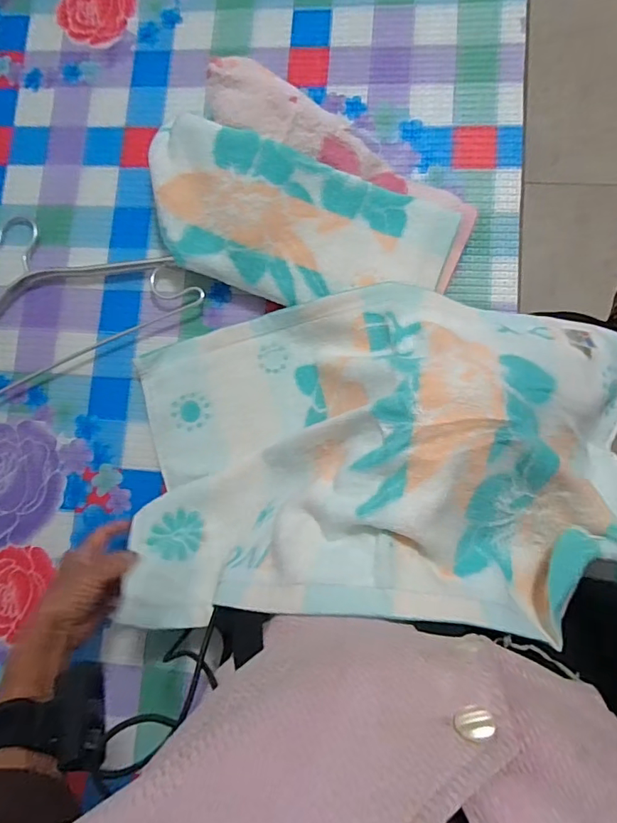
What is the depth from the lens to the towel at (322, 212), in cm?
54.9
